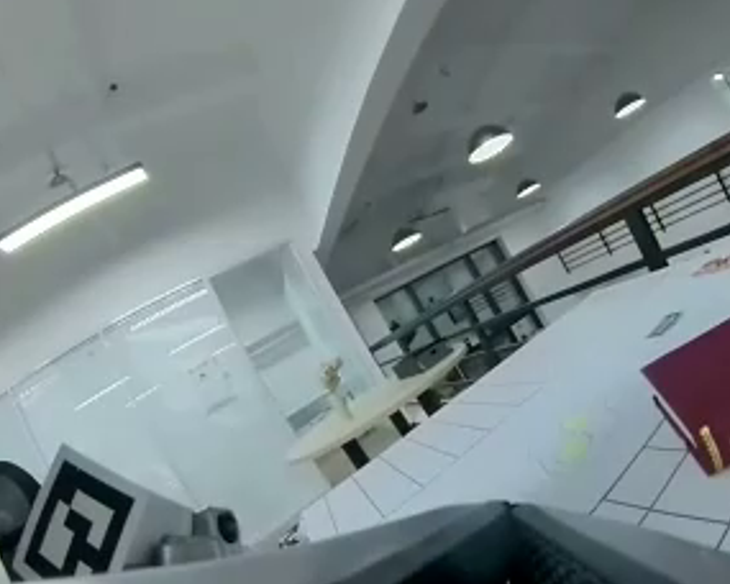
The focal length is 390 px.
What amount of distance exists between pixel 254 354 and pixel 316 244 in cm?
128.5

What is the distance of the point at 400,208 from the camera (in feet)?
18.312

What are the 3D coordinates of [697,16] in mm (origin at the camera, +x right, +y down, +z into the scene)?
(3785, -3706, 3099)

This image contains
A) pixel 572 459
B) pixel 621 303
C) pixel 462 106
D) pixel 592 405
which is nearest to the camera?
pixel 572 459

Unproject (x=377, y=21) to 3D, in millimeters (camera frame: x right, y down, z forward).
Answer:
(-18, -1253, 1672)

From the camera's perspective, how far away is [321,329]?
13.890ft

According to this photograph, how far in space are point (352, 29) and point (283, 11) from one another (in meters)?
1.075

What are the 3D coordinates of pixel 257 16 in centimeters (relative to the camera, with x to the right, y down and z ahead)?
(-97.6, -213.0, 288.2)

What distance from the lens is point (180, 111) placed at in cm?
353.2

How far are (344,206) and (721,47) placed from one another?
17.188 feet

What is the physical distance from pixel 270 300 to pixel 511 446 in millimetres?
4022

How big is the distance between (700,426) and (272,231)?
4.143 m

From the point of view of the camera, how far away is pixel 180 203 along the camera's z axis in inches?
155.20

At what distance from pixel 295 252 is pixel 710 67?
5862 mm

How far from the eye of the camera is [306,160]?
3418mm

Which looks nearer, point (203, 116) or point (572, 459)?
point (572, 459)

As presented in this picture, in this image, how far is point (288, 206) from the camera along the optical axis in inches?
164.09

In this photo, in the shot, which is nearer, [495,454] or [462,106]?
[495,454]

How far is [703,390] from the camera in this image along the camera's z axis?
21.5 cm

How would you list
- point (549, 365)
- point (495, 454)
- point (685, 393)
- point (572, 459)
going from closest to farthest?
1. point (685, 393)
2. point (572, 459)
3. point (495, 454)
4. point (549, 365)

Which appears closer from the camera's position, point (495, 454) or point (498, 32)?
point (495, 454)

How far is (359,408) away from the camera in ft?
5.808

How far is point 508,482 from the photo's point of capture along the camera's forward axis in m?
0.383
